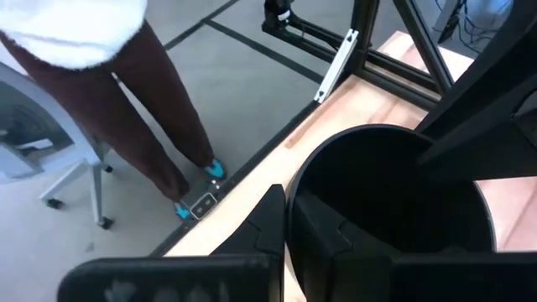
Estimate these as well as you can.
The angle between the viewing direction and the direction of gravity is 32°.
